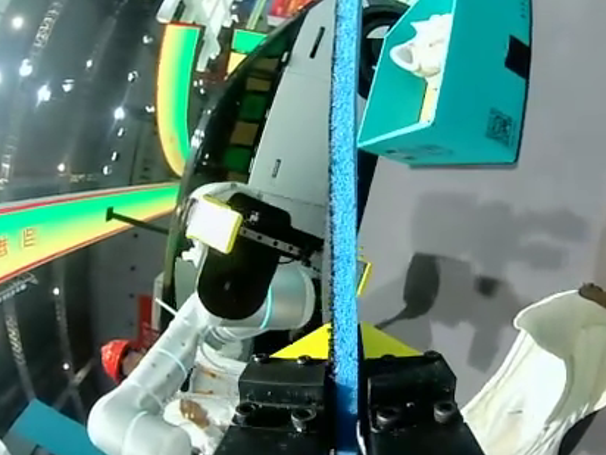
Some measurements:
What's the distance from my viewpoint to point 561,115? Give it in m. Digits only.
0.254
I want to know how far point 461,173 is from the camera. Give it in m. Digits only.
0.469
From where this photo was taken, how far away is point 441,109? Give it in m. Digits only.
0.311
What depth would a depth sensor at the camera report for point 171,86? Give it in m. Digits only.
5.843
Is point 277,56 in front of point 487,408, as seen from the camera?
No.
